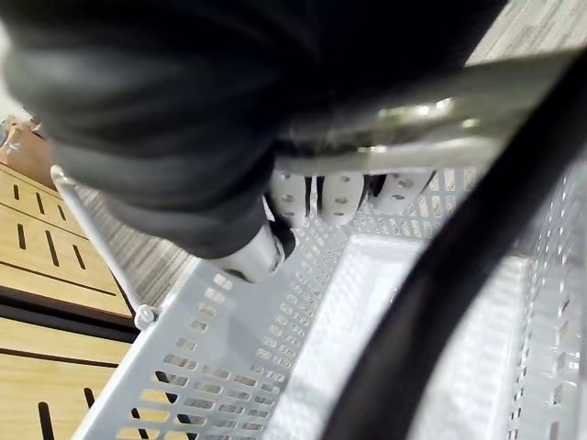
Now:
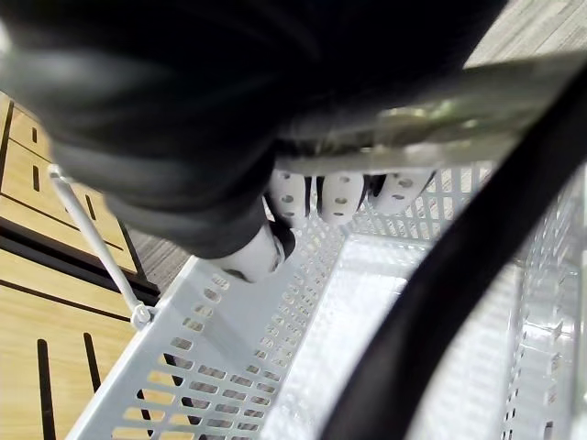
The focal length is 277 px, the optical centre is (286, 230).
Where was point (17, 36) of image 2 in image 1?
on the gripper
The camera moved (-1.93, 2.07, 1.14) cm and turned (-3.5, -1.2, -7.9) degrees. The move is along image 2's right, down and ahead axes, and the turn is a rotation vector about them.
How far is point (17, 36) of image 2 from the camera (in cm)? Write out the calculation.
In image 1: it moves with the camera, so can't triangulate
Estimated depth ≈ 3.9 cm
